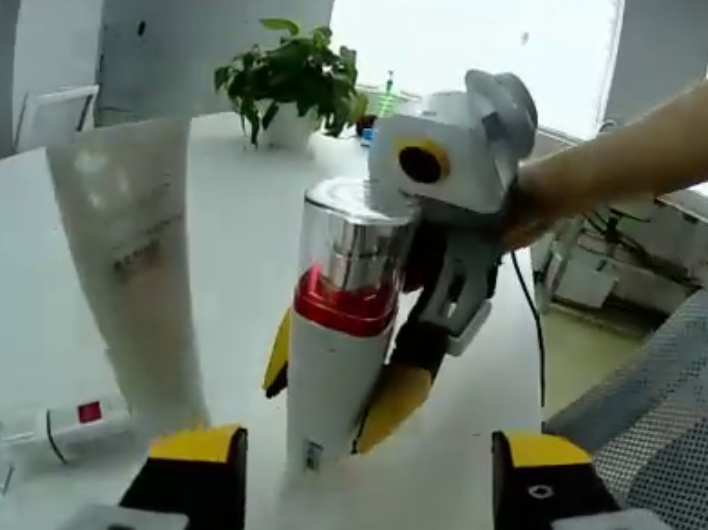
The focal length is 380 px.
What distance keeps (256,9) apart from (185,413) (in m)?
2.855

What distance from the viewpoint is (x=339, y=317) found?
137 mm

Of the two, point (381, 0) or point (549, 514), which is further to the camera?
point (381, 0)

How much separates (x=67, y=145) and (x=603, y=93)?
2.469m

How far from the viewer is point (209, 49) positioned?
2.429 meters

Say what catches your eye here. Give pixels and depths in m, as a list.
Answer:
- white tube (136, 272): 0.119 m

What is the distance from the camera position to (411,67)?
2143mm

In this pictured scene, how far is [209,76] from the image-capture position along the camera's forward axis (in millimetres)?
2517

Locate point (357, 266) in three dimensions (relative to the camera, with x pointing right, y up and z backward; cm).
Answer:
(0.1, -0.1, -13.2)

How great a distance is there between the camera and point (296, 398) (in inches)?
6.54

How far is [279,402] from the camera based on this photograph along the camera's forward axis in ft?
0.821

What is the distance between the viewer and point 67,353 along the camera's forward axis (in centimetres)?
23.6

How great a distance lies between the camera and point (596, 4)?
154.7 cm

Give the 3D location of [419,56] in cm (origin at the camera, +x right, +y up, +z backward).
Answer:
(39.3, 129.1, -209.7)

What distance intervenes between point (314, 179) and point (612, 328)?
203.2 cm

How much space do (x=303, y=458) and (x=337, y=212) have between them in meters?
0.142

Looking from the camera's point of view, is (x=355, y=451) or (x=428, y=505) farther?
(x=428, y=505)

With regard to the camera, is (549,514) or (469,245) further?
(469,245)
